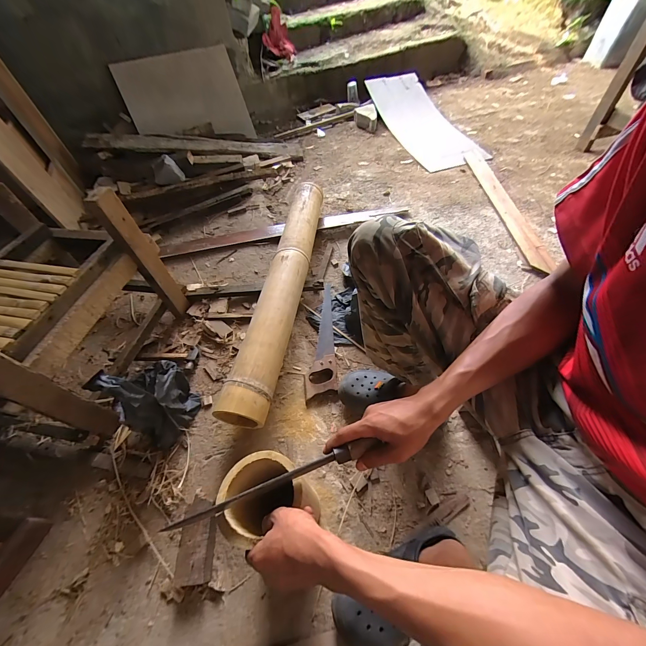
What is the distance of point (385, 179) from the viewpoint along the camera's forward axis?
4.829 ft

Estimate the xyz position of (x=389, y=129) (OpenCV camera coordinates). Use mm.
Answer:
(436, -1277, 1866)

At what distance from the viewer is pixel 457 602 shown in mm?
237

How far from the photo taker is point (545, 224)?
1.153m

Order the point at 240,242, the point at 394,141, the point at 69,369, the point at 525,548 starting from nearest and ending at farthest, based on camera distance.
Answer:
the point at 525,548 < the point at 69,369 < the point at 240,242 < the point at 394,141

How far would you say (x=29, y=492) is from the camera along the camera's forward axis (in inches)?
27.79

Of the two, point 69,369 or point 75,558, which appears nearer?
point 75,558

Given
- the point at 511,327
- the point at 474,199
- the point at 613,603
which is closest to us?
the point at 613,603

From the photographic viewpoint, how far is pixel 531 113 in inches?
73.28

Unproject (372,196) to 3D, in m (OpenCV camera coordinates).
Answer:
(0.247, -0.629, 1.403)

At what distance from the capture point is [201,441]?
0.711 meters

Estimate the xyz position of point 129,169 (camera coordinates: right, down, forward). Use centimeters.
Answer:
(-95.6, -76.0, 139.5)

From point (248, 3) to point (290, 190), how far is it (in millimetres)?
1048

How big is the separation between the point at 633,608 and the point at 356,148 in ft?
6.417

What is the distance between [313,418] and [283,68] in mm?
2207

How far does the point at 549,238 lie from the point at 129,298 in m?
1.596

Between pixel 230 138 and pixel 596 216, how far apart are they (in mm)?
1702

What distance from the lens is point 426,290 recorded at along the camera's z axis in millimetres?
429

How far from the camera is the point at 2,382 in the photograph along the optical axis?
18.97 inches

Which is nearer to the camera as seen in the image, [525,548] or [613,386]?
[613,386]

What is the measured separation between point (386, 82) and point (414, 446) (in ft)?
7.887

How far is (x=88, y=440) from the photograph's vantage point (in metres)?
0.670

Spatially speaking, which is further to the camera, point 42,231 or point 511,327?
point 42,231
